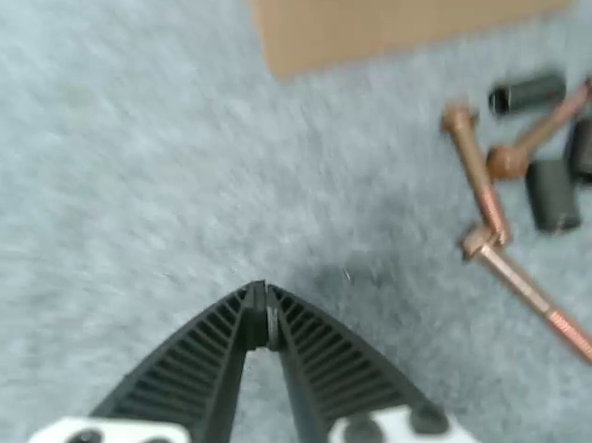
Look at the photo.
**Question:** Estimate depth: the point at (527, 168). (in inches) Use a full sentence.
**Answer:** The point at (527, 168) has a depth from the camera of 8.4 in.

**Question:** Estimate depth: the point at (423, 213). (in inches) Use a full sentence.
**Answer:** The point at (423, 213) has a depth from the camera of 8.5 in.

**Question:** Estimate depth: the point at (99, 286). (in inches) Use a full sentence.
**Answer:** The point at (99, 286) has a depth from the camera of 8.1 in.

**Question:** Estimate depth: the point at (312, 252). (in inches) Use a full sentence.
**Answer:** The point at (312, 252) has a depth from the camera of 8.3 in.

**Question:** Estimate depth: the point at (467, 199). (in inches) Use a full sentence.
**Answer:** The point at (467, 199) has a depth from the camera of 8.6 in.

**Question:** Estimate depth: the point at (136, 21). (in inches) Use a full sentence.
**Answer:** The point at (136, 21) has a depth from the camera of 10.6 in.

